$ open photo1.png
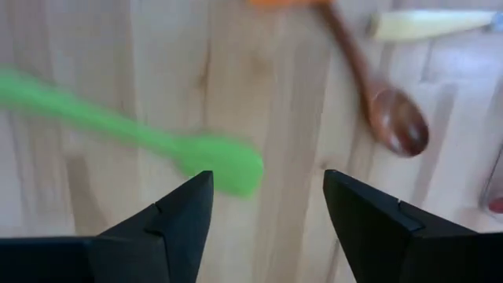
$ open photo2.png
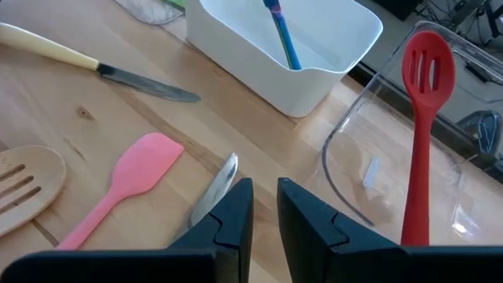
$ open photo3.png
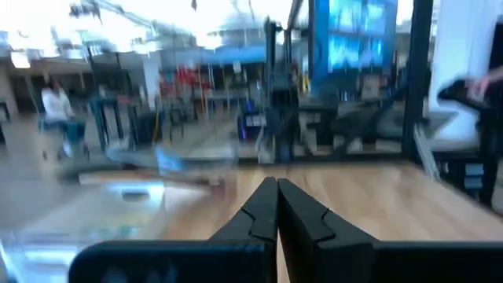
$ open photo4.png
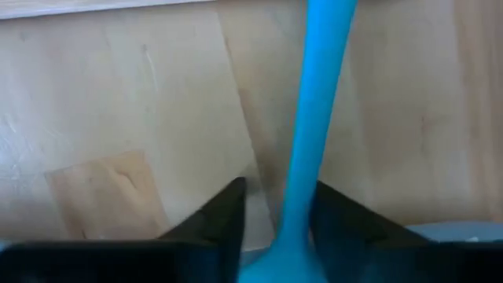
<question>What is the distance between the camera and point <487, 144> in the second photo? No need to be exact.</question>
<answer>Around 341 millimetres.</answer>
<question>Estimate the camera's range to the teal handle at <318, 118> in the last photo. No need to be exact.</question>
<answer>Around 90 millimetres.</answer>
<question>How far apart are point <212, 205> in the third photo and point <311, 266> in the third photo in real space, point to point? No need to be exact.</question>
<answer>Around 366 millimetres.</answer>
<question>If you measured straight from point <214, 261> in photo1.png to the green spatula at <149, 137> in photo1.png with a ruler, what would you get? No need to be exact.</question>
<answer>Around 119 millimetres.</answer>
